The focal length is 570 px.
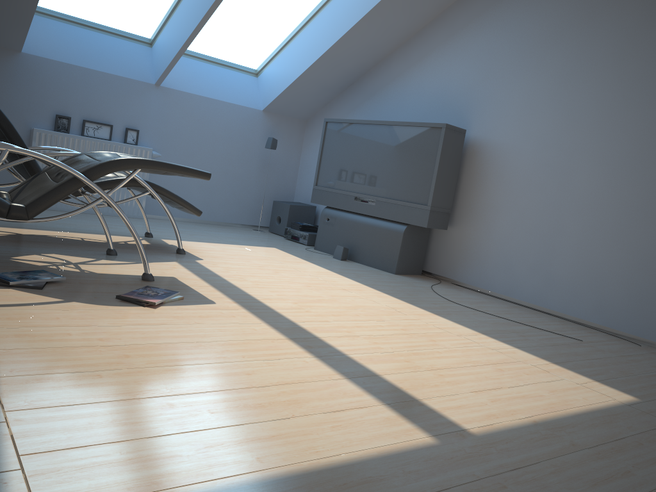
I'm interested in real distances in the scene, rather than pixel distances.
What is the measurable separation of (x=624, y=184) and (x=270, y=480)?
3777 mm

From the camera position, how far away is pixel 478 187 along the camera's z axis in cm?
526

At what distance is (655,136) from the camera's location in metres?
4.05

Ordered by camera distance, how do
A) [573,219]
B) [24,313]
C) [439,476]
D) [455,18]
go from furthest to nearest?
[455,18]
[573,219]
[24,313]
[439,476]

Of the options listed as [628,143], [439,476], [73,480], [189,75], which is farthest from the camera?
[189,75]

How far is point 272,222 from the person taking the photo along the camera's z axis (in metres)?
7.21

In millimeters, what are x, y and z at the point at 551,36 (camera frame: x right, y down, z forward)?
(1875, -1752, 4758)

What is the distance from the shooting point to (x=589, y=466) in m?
1.82

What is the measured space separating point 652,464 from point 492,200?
343cm

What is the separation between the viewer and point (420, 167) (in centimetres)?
529

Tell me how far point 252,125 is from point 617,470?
6.05 m

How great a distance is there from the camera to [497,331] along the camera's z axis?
3.62 meters

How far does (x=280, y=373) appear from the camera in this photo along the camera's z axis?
2.19 meters

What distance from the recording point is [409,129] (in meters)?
5.41

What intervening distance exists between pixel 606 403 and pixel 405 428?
117 centimetres

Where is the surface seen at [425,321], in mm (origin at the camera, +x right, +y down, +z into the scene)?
(606, 474, 3545)

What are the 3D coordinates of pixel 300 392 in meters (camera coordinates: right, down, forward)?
(-0.10, 0.52, 2.04)

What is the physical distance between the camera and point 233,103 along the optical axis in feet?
22.7

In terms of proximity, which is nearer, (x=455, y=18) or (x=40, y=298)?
(x=40, y=298)

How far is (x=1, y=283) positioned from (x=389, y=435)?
205cm

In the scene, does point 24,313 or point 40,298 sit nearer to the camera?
point 24,313

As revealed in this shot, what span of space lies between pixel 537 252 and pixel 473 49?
6.81 ft

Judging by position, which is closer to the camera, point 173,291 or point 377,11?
point 173,291
